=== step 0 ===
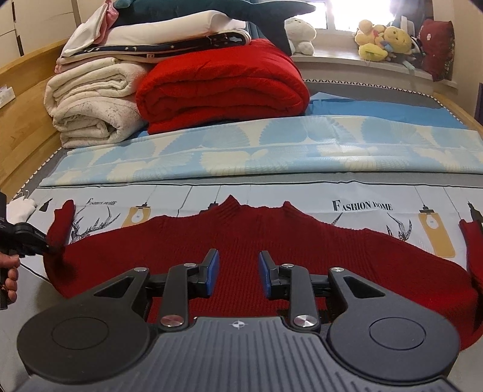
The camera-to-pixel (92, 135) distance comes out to seventy-eight centimetres.
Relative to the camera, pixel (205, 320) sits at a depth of six centimetres.
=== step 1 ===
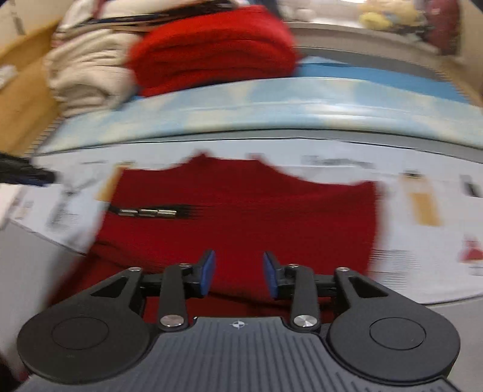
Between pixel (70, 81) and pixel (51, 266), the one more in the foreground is pixel (51, 266).
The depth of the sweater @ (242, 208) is thirty-two centimetres.
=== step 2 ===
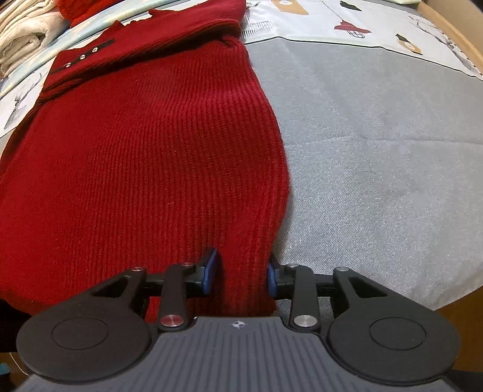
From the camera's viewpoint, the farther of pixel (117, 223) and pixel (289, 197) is pixel (289, 197).
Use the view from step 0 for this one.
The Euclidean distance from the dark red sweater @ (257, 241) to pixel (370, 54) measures one hundred ten centimetres.
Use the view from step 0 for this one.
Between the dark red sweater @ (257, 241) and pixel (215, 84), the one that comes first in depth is the dark red sweater @ (257, 241).
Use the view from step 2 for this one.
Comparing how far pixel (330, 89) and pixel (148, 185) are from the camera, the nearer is pixel (148, 185).
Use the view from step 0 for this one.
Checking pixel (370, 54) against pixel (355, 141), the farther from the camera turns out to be pixel (370, 54).
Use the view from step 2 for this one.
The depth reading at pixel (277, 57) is twenty-six centimetres.
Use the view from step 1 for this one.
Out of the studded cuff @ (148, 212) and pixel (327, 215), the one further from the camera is the studded cuff @ (148, 212).
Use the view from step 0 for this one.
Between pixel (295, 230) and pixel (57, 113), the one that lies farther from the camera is pixel (57, 113).
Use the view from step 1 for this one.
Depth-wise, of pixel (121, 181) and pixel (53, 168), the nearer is pixel (121, 181).
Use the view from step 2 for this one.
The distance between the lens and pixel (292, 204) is eighteen centimetres.
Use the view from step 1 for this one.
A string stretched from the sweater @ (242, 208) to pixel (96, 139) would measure sixty centimetres.
